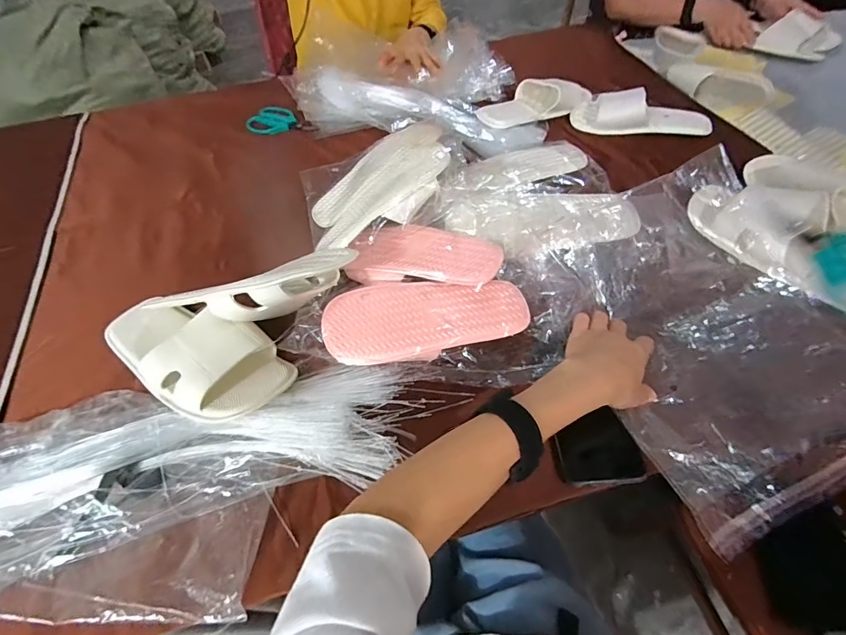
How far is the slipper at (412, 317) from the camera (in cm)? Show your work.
Edge pixels: (321, 329), (529, 308)
Real size across the view: about 24.1 cm
Size in the image = sqrt((529 - 321)^2 + (329 - 308)^2) = 209 px
Focal length: about 410 px
Distance from the camera = focal length * real size / size in the image = 410 * 24.1 / 209 = 47.3 cm
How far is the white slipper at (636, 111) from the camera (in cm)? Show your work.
Edge pixels: (569, 118), (709, 118)
Real size across the view: about 25.1 cm
Size in the image = 709 - 569 = 140 px
Distance from the camera = focal length * real size / size in the image = 410 * 25.1 / 140 = 73.5 cm
